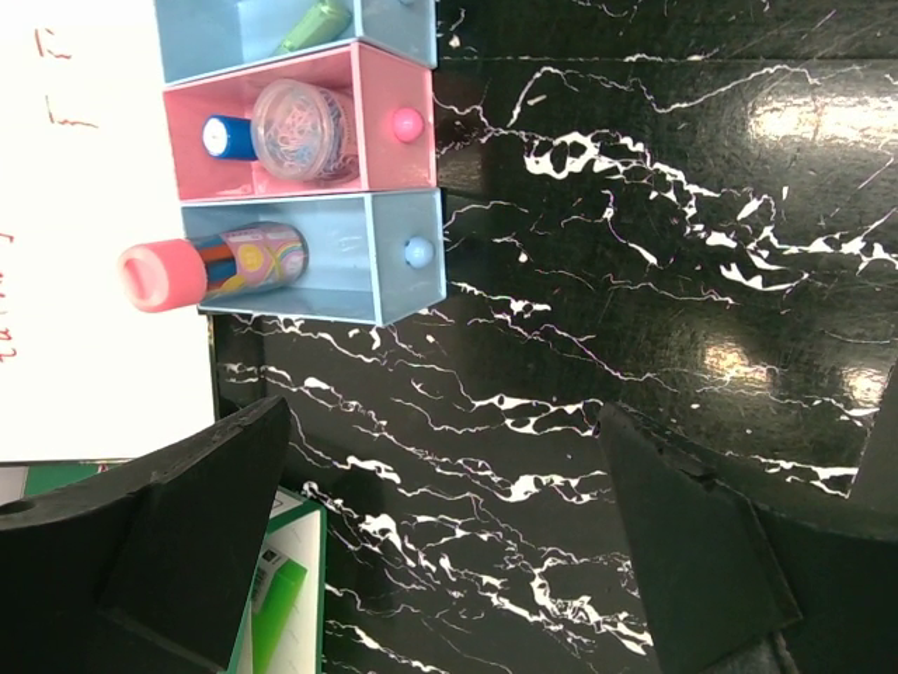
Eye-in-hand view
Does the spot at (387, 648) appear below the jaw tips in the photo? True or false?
True
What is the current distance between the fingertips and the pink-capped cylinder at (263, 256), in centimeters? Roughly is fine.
27
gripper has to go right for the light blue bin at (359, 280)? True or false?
False
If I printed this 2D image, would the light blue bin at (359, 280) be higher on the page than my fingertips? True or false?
True
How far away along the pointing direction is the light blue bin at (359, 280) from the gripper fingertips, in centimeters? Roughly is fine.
21
